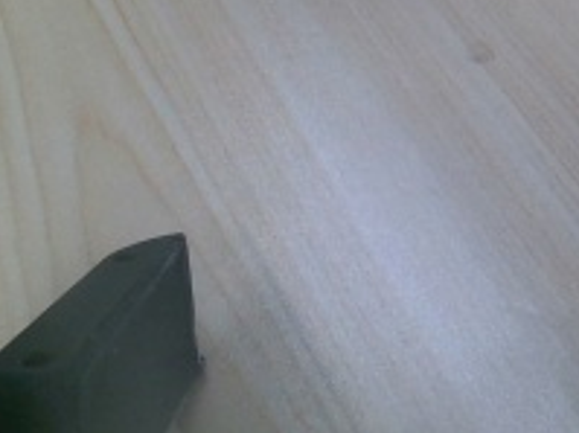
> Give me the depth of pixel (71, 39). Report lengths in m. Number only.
0.149
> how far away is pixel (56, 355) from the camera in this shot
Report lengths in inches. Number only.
2.6
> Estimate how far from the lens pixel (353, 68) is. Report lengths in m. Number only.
0.134
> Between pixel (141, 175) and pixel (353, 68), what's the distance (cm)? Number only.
4.8
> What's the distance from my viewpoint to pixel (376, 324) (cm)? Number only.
10.5
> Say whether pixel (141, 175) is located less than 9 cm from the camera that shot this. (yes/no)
No.
